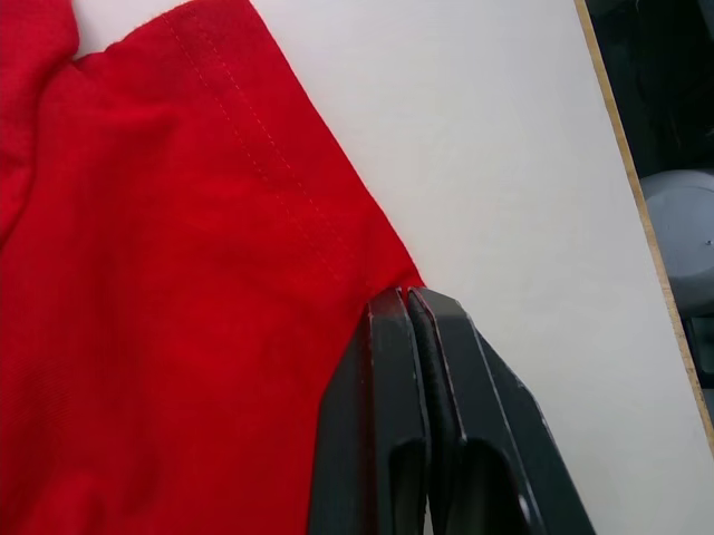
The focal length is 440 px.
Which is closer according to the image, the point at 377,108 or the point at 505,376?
the point at 505,376

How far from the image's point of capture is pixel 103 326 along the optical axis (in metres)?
0.090

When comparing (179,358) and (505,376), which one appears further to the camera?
(179,358)

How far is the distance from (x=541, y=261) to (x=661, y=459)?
5.7cm

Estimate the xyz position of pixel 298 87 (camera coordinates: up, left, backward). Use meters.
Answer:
(0.044, 0.015, -0.109)

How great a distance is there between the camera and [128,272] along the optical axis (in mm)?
96

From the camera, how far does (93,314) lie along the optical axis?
90mm

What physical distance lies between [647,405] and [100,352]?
129 millimetres

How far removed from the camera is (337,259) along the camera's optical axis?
99mm

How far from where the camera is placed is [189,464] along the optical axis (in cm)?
8.8

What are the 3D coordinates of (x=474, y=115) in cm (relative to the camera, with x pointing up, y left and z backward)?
(4.1, -3.2, -11.7)

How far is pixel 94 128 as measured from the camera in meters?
0.098

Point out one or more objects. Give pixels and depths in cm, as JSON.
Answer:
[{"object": "shirt", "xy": [167, 278], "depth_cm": 9.7}]

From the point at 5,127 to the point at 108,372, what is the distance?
59 mm

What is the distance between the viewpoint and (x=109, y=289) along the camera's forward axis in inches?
3.67

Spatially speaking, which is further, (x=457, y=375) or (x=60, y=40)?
(x=60, y=40)

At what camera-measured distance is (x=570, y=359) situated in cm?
10.9

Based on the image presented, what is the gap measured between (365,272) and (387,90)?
0.049 m
